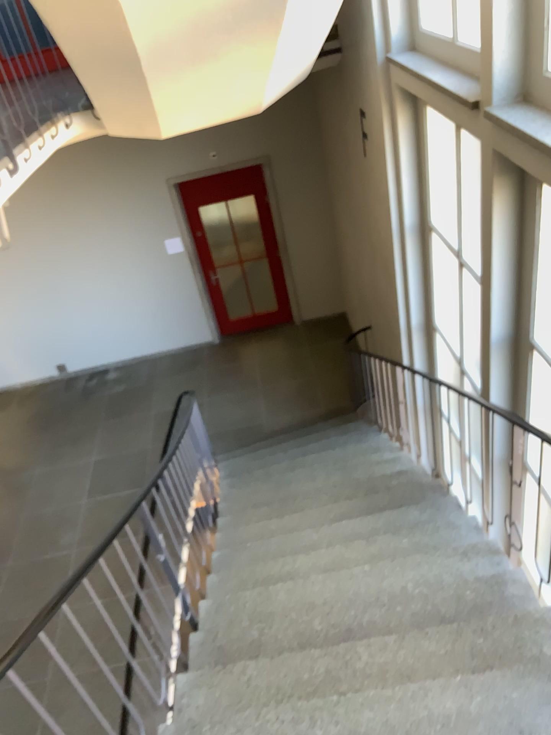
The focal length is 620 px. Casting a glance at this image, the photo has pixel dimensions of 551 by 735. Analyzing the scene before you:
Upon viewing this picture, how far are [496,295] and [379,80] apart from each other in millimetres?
1946

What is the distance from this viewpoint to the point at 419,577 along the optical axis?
3.10 metres

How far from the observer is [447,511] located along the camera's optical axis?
3.82 metres

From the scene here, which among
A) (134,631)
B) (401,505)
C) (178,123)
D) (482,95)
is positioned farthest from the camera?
(178,123)

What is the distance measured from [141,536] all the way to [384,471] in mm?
2583

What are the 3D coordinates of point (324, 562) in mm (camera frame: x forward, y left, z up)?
(3480, -280, -1135)

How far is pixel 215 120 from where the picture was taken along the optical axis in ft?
14.8

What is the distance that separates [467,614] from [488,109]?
217 centimetres

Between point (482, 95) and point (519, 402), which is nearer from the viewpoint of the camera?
point (482, 95)

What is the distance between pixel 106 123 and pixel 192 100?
691mm

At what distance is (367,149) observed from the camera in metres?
4.89

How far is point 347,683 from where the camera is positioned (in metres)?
2.39

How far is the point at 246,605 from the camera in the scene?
317cm

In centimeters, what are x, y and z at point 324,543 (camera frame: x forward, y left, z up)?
(375, -30, -110)

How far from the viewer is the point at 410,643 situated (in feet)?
8.51

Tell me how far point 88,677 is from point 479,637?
5.10 ft

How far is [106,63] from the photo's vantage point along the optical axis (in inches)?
131

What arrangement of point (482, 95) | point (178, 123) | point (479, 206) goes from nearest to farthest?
1. point (482, 95)
2. point (479, 206)
3. point (178, 123)

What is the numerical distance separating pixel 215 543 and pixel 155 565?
150 centimetres

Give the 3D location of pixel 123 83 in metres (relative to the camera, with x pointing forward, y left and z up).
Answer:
(3.59, 0.87, 1.59)

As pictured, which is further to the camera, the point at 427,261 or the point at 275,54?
the point at 427,261

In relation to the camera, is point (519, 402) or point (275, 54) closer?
point (519, 402)

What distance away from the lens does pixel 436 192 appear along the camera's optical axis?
4352 millimetres
